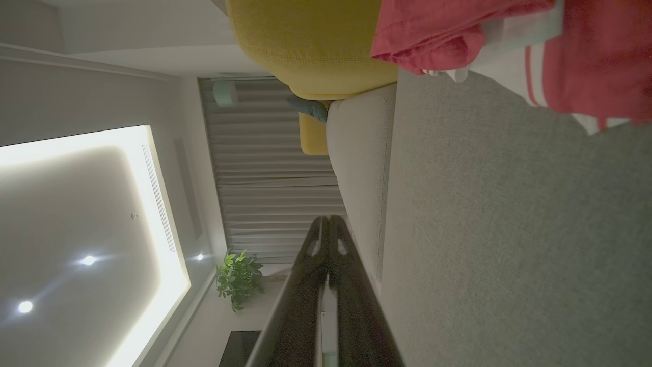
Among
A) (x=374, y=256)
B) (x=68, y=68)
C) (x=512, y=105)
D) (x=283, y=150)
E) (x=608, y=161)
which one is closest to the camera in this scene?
(x=608, y=161)

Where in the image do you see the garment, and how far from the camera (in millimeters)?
(586, 56), 90 millimeters

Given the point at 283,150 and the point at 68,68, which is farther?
the point at 283,150

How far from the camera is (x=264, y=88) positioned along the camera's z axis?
3443 mm

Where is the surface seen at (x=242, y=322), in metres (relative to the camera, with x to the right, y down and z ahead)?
(-1.052, 1.486, 3.135)

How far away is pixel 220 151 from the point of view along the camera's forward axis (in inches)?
146.51

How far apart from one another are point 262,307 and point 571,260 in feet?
11.978

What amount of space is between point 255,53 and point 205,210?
371.8 cm

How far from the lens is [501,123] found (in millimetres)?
155

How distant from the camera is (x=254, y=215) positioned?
161.32 inches

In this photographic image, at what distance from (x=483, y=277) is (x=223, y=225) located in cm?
434.0

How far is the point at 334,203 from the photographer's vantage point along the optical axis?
160.51 inches

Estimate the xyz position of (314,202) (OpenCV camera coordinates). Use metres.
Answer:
(-0.203, -0.022, 4.064)

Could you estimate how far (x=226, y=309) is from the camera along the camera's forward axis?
130.87 inches

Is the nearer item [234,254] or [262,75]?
[262,75]

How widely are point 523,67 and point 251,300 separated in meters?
3.822

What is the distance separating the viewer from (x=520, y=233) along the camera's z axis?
144 millimetres

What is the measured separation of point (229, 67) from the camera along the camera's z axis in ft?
8.385
